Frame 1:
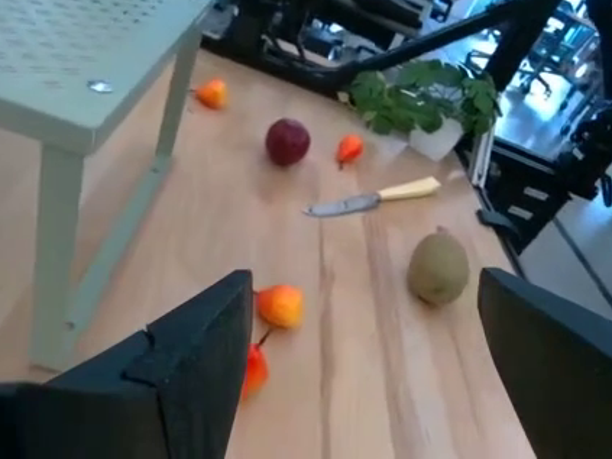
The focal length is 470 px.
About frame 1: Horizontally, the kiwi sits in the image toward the right.
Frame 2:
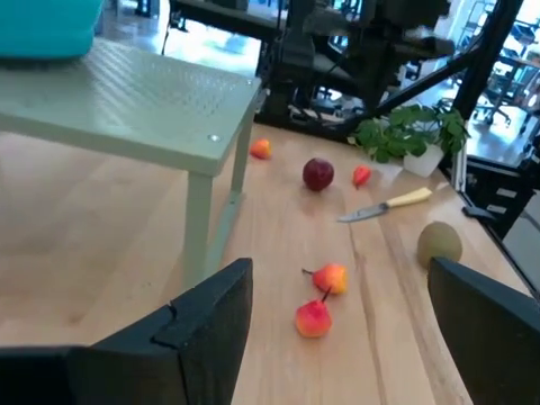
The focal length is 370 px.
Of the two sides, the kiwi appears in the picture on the right.
